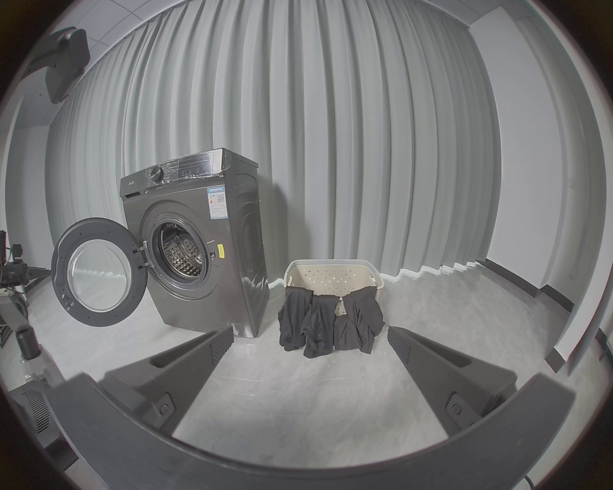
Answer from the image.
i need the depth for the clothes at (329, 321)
55.9cm
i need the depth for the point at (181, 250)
83.8cm
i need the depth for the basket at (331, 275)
81.5cm
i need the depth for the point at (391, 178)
105.4cm
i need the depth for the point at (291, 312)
56.0cm
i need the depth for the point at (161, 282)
64.3cm
